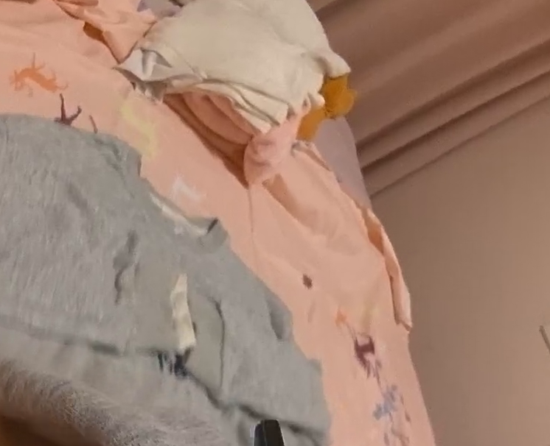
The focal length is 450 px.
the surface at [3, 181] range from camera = 0.26 m
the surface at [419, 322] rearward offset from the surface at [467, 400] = 0.26 m
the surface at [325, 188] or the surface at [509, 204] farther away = the surface at [509, 204]
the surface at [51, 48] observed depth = 0.44 m
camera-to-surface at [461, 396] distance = 1.34 m
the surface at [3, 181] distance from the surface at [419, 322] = 1.54 m
